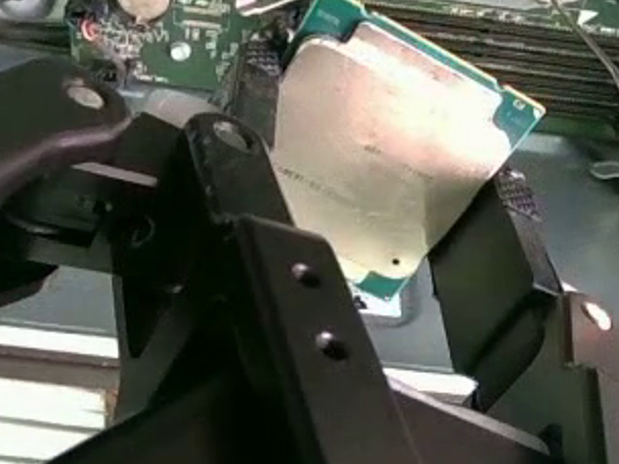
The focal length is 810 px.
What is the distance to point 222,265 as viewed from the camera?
9.1 cm

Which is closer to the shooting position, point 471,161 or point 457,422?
point 457,422

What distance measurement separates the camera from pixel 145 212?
11.5 cm

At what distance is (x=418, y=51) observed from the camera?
0.467 feet

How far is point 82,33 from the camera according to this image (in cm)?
31.2

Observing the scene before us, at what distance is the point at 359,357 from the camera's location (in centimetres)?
8.1

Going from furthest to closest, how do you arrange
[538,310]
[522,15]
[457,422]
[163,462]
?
[522,15]
[538,310]
[457,422]
[163,462]

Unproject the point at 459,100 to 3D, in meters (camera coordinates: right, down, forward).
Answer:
(0.027, -0.023, 0.142)

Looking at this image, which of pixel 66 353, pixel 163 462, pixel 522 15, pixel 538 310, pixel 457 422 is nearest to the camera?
pixel 163 462

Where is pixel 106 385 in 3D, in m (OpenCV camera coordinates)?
(-0.055, 0.041, 0.220)

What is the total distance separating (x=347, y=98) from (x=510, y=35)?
0.190 metres

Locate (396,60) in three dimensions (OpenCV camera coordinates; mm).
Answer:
(15, -30, 140)

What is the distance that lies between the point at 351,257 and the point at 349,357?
78 mm

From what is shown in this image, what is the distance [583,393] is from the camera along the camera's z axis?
9.9 cm

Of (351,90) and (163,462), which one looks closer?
(163,462)

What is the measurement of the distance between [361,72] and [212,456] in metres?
0.083

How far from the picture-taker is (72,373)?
0.219 m

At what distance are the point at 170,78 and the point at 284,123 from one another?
198 millimetres

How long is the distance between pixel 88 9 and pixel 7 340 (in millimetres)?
146

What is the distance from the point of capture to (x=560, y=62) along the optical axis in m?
0.315

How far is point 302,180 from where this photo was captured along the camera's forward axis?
0.148m

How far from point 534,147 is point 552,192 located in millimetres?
30

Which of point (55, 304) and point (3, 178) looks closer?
point (3, 178)
